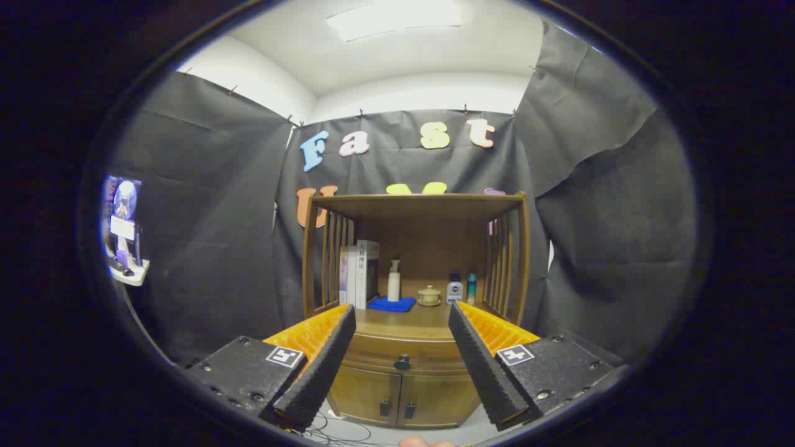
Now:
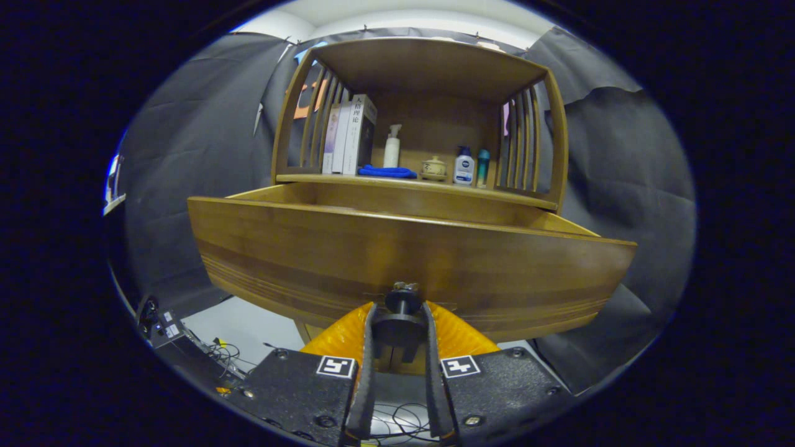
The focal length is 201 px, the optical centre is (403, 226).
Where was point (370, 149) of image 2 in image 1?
[376, 281]
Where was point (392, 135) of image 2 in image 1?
[394, 269]
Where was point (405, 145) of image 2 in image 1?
[405, 275]
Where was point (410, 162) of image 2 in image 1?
[409, 289]
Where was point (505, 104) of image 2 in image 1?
[490, 222]
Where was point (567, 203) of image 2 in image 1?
[558, 287]
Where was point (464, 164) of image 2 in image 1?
[454, 289]
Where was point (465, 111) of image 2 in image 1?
[455, 237]
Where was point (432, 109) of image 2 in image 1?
[426, 239]
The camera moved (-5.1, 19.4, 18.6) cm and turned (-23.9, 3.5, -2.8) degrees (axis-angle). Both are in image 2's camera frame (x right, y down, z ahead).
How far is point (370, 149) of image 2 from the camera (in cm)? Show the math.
Match in image 1: (376, 281)
Lens distortion: too large to triangulate
Estimated depth ≈ 59.7 cm
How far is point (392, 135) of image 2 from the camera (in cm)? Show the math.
Match in image 1: (394, 269)
Lens distortion: too large to triangulate
Estimated depth ≈ 57.4 cm
